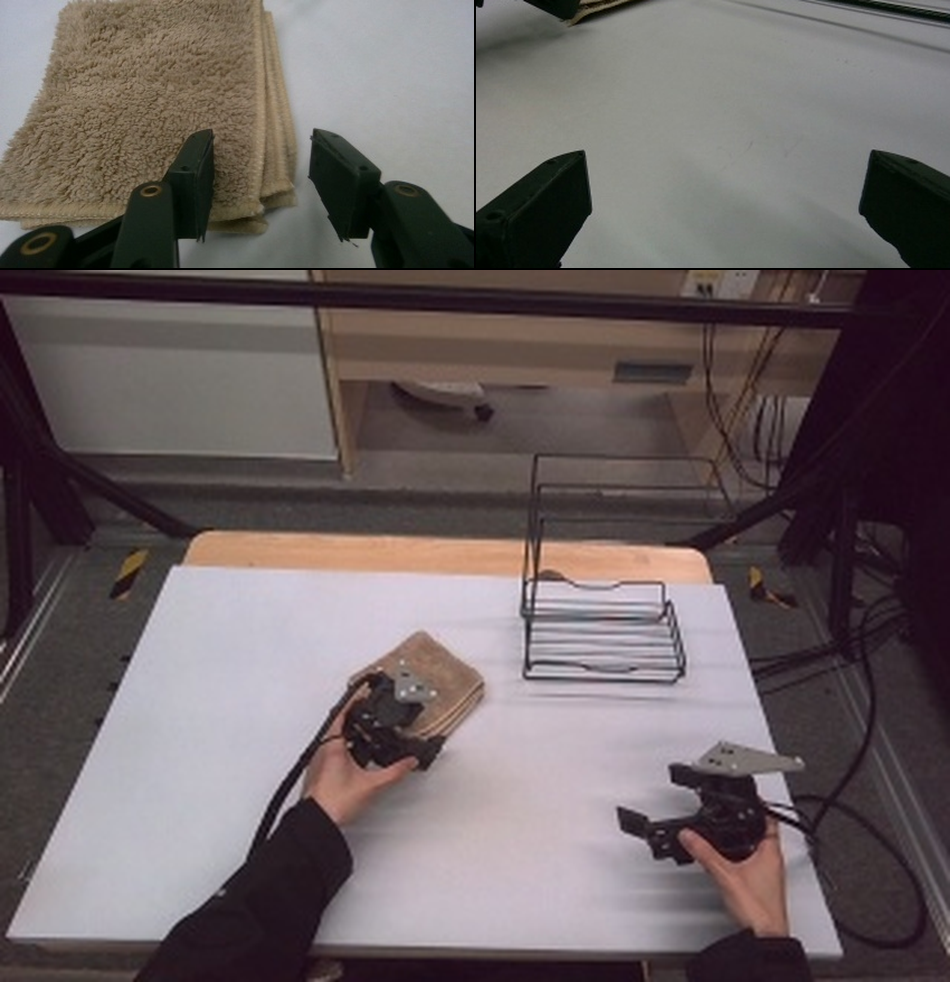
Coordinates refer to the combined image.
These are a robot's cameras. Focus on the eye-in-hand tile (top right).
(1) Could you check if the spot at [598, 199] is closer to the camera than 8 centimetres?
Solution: no
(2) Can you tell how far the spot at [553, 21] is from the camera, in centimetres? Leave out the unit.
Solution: 27.8
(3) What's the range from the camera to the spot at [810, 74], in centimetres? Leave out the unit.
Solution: 17.3
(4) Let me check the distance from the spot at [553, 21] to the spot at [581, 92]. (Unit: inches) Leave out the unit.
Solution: 5.2
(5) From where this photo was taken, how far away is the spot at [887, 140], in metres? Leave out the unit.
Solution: 0.139
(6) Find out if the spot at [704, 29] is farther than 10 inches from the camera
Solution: no
